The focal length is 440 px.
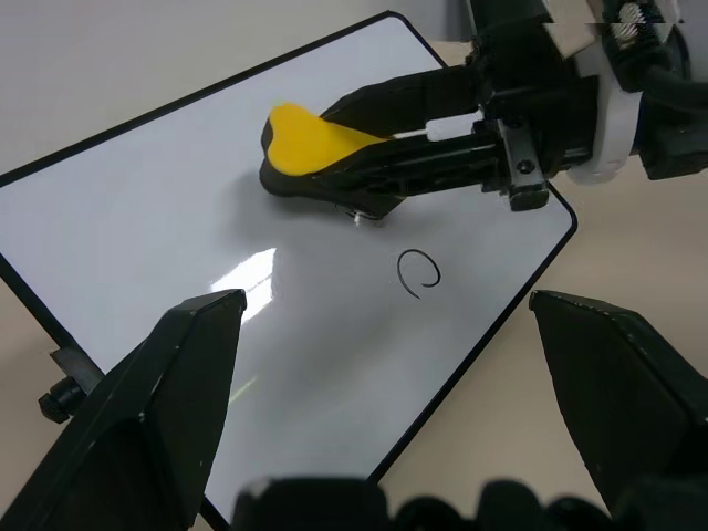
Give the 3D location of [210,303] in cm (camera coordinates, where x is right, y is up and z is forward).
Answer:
(-2.8, -0.7, 8.7)

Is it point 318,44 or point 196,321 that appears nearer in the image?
point 196,321

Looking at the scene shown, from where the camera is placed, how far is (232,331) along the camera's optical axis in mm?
98

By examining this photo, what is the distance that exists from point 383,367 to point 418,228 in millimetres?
82

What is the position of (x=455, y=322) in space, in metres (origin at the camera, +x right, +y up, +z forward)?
(0.054, -0.029, 0.232)

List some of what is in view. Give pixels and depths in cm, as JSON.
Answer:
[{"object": "whiteboard", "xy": [167, 220], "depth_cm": 19.3}]

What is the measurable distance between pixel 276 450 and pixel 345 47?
0.781 feet

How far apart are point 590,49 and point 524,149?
0.126 ft

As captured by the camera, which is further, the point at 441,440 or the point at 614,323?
the point at 441,440

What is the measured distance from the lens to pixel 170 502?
67 mm

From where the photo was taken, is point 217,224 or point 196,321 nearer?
point 196,321

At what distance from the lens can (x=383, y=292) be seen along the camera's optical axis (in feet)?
0.727

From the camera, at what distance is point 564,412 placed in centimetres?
9.1

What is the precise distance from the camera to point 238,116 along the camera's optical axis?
0.227m

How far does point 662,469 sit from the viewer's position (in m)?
0.064

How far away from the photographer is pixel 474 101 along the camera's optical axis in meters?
0.191

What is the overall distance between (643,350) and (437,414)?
0.156 m

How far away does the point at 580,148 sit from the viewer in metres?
0.164
